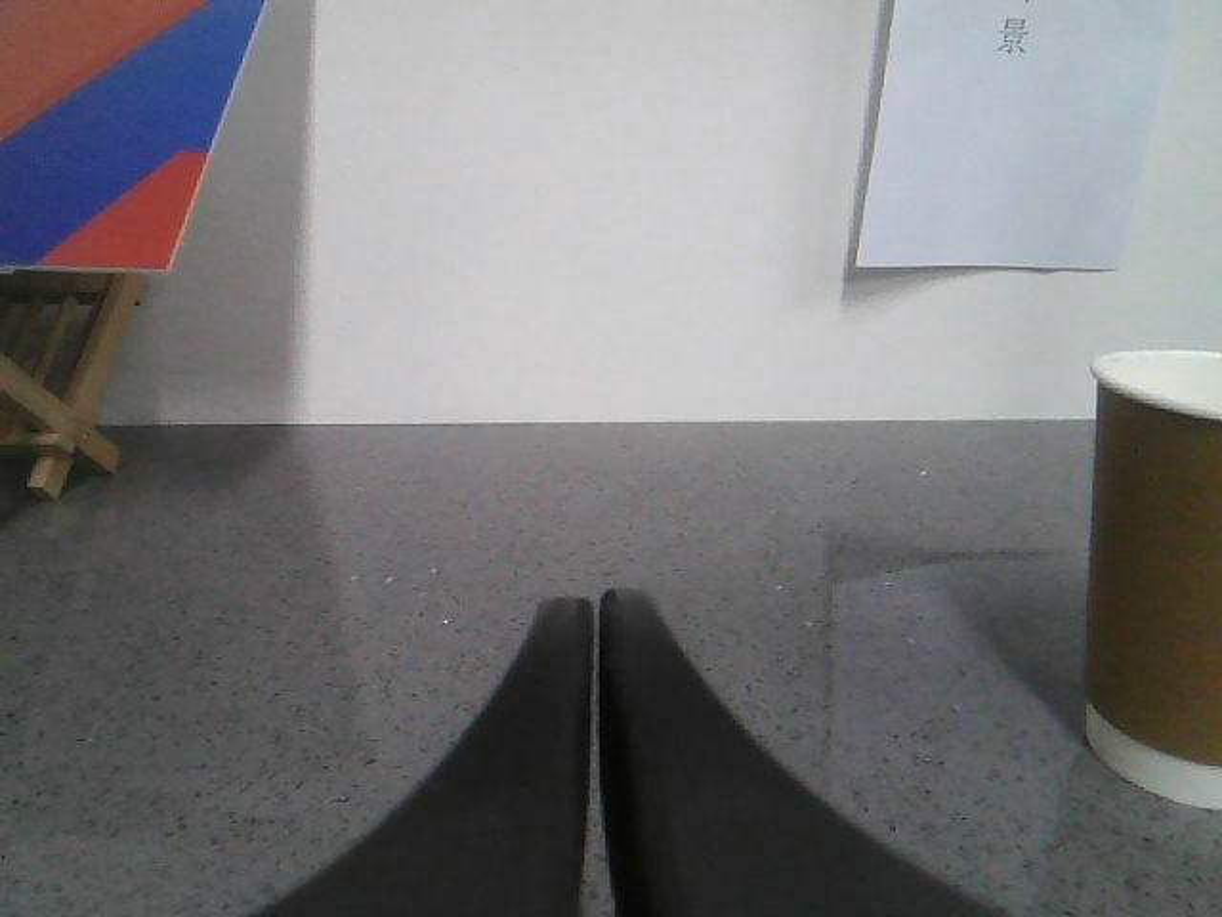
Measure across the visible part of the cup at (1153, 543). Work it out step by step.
Real size ≈ 14.7 cm
Edges: (1153, 350), (1153, 793)
Size in the image = 793 − 350 = 443 px
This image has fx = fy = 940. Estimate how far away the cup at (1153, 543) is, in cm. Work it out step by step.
Depth = focal length × real size / size in the image = 940 × 14.7 / 443 = 31.2 cm
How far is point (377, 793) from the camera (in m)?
0.303
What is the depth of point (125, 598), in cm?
43.7
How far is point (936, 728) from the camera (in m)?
0.333
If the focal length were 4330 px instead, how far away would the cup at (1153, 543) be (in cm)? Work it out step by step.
Depth = focal length × real size / size in the image = 4330 × 14.7 / 443 = 143.7 cm
